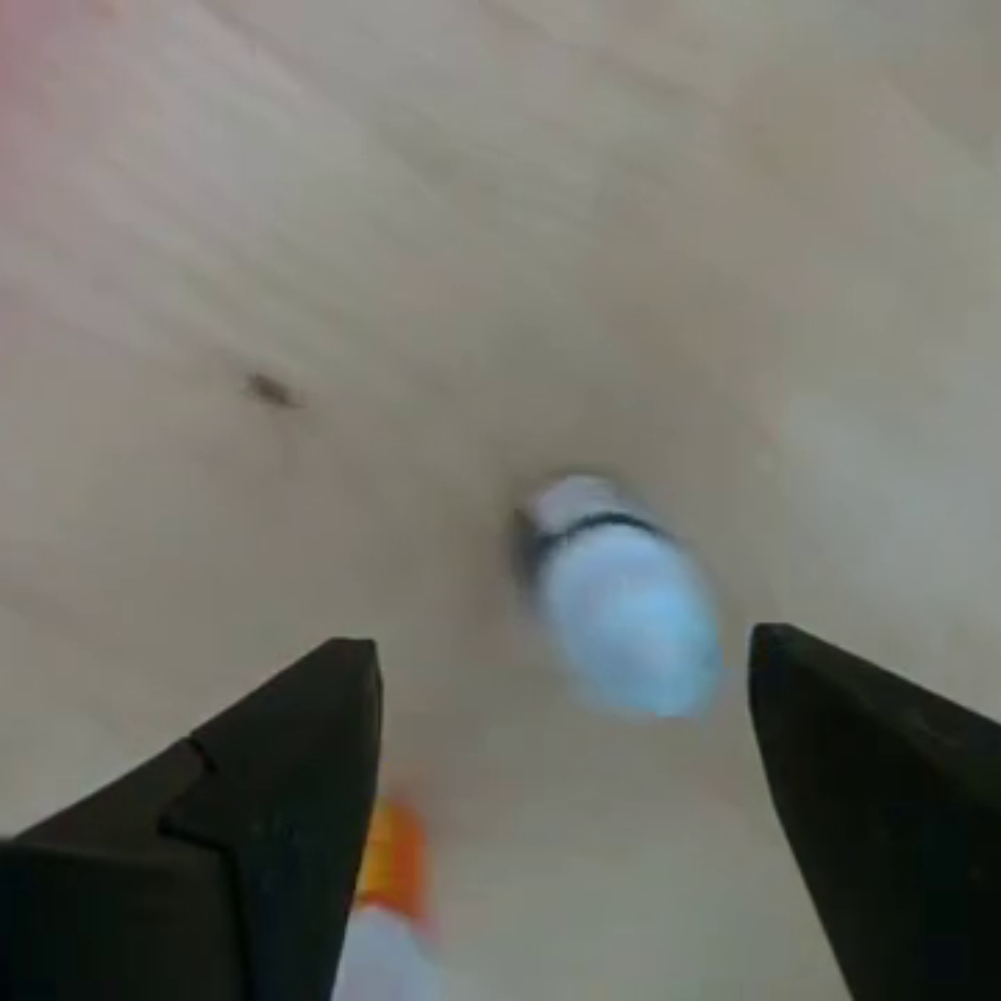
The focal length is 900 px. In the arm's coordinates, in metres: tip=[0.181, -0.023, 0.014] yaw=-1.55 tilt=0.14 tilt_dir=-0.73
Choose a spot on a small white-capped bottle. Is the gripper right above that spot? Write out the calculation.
Small white-capped bottle: at (615, 590)
Where the gripper would land: (548, 609)
Error right in the image ≈ 0.007 m
Error up in the image ≈ 0.005 m
Image right, in the arm's axes = (cos(yaw), sin(yaw)) = (cos(-1.55), sin(-1.55)) = (0.021, -1.000)
Image up, in the arm's axes = (-sin(yaw), cos(yaw)) = (1.000, 0.021)
Move = error right × image right + error up × image up = 0.007 × (0.021, -1.000) + 0.005 × (1.000, 0.021) = (0.005, -0.007) m
Target = tip + move = (0.181, -0.023) + (0.005, -0.007) = (0.186, -0.030) m
Length of the move = √(0.005² + (-0.007)²) = 0.009 m
Lined up (within 0.02 m)? 0.009 < 0.02, so yes
